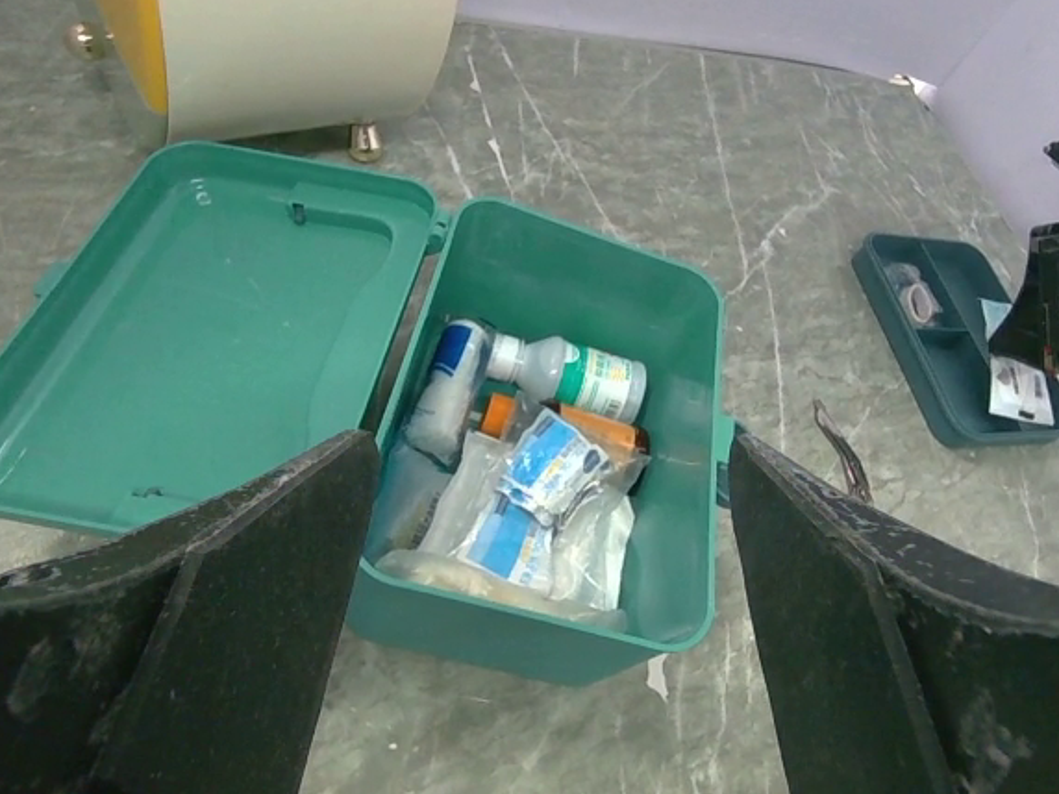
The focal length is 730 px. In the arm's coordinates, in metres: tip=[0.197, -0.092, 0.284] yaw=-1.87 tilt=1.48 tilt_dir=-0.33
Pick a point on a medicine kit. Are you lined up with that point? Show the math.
Medicine kit: at (213, 335)
Going straight down, the gripper lands at: (392, 688)
Offset right in the picture: about -0.118 m
Offset up in the picture: about 0.134 m
Picture right, in the arm's axes = (cos(yaw), sin(yaw)) = (cos(-1.87), sin(-1.87)) = (-0.295, -0.956)
Picture up, in the arm's axes = (-sin(yaw), cos(yaw)) = (0.956, -0.295)
Move = offset right * picture right + offset up * picture up = -0.118 * (-0.295, -0.956) + 0.134 * (0.956, -0.295) = (0.163, 0.073) m
Goal = tip + move = (0.197, -0.092) + (0.163, 0.073) = (0.360, -0.019) m
Distance to move = sqrt(0.163^2 + 0.073^2) = 0.179 m
Lined up (within 0.02 m)? 0.179 >= 0.02, so no
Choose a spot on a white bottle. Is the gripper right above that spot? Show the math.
White bottle: at (587, 378)
Going straight down, the gripper lands at: (392, 688)
Offset right in the picture: about 0.086 m
Offset up in the picture: about 0.177 m
Picture right, in the arm's axes = (cos(yaw), sin(yaw)) = (cos(-1.87), sin(-1.87)) = (-0.295, -0.956)
Picture up, in the arm's axes = (-sin(yaw), cos(yaw)) = (0.956, -0.295)
Move = offset right * picture right + offset up * picture up = 0.086 * (-0.295, -0.956) + 0.177 * (0.956, -0.295) = (0.144, -0.134) m
Goal = tip + move = (0.197, -0.092) + (0.144, -0.134) = (0.341, -0.226) m
Distance to move = sqrt(0.144^2 + (-0.134)^2) = 0.197 m
Lined up (within 0.02 m)? 0.197 >= 0.02, so no
